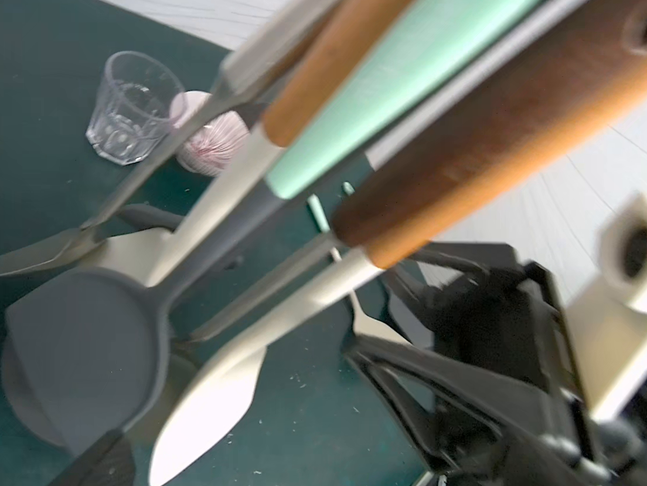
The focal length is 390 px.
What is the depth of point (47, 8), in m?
0.473
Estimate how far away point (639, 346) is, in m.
0.134
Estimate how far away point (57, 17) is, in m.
0.477
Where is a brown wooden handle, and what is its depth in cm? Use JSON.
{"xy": [625, 43], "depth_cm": 8.6}
